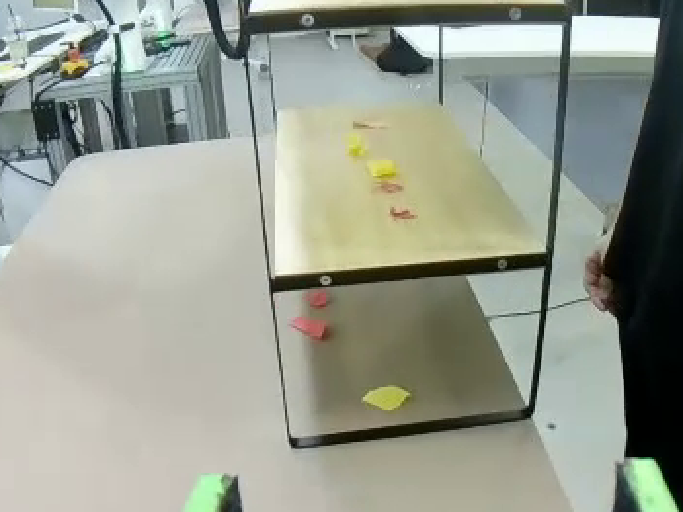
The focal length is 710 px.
the depth at pixel (326,282), in centimeters? Leave out the unit.
=> 48.8
Estimate the distance between the camera and pixel (580,442). Measure in centimeters. Leave out the unit.
=> 136.5
What's the depth of pixel (57,192) in this frame, in centimeters? Leave out the unit.
=> 117.0
In terms of distance from the camera, by what margin does pixel (578,415) exceed pixel (428,346), in centimeters? Leave out the unit.
=> 78.7
what is distance of pixel (641,315) to the camera
Measure in centimeters. Leave out the unit.
=> 71.6
